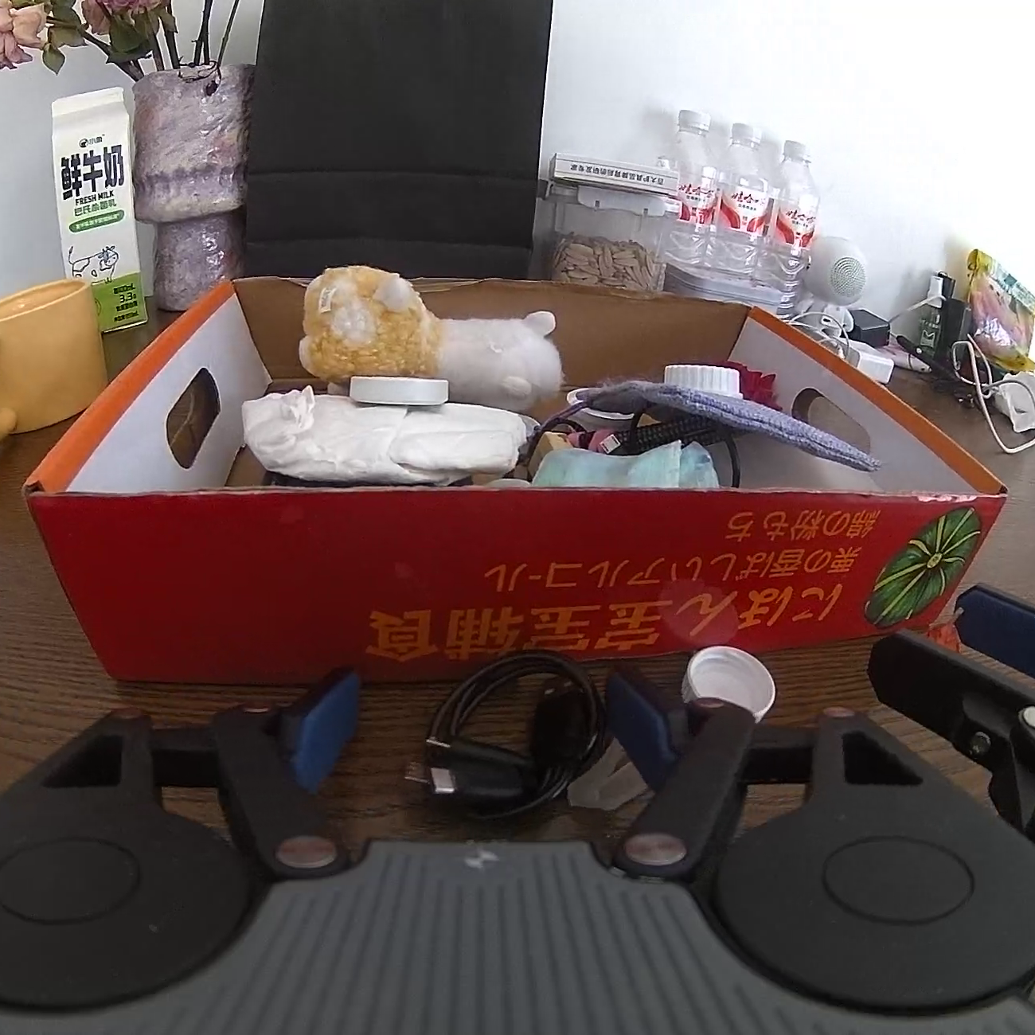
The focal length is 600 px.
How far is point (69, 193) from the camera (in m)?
0.35
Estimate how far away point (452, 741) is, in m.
0.14
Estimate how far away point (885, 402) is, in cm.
23.3
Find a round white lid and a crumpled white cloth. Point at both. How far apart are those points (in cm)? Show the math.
Round white lid: at (400, 391), depth ≈ 22.5 cm
Crumpled white cloth: at (384, 443), depth ≈ 19.2 cm
Gap across the image ≈ 2.5 cm
Depth gap = 22.5 - 19.2 = 3.3 cm
Distance = √(gap across the image² + depth gap²) = √(2.5² + 3.3²) = 4.1 cm
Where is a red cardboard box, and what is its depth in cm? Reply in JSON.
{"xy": [511, 590], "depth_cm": 15.0}
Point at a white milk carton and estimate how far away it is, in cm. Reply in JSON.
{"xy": [97, 216], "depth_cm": 37.6}
